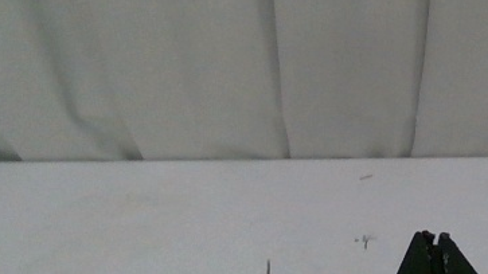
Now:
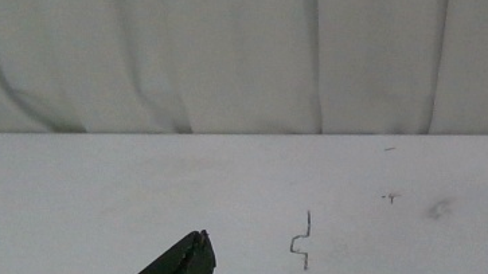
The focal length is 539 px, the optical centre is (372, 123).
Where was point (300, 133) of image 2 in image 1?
[264, 159]
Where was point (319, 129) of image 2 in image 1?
[286, 153]
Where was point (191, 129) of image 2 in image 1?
[141, 155]
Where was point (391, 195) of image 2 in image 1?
[366, 238]
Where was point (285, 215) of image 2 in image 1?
[241, 266]
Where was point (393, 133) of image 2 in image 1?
[370, 158]
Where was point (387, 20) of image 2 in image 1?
[357, 37]
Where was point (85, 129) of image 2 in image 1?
[19, 157]
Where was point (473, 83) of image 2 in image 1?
[460, 104]
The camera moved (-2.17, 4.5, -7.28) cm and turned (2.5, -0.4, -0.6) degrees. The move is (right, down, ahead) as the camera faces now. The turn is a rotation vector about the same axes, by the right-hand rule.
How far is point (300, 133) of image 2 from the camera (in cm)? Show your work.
In image 1: (264, 159)
Lens distortion: small
Without the rotation = (264, 159) rotated by (-2.5, 0.4, 0.6) degrees = (267, 182)
Disparity in y = 182 − 133 = 49 px
Pixels from centre = 182 − 123 = 59 px
Depth = (focal length × move down − pixels from centre × move ahead) / disparity = (539 × 4.5 − 59 × (-7.28)) / 49 = (2425.5 − (-429.52)) / 49 = 2855.02 / 49 = 58.3 cm
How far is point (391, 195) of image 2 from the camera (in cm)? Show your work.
In image 1: (366, 238)
Lens distortion: small
Without the rotation = (366, 238) rotated by (-2.5, 0.4, 0.6) degrees = (368, 263)
Disparity in y = 263 − 195 = 68 px
Pixels from centre = 263 − 123 = 140 px
Depth = (focal length × move down − pixels from centre × move ahead) / disparity = (539 × 4.5 − 140 × (-7.28)) / 68 = (2425.5 − (-1019.2)) / 68 = 3444.7 / 68 = 50.7 cm
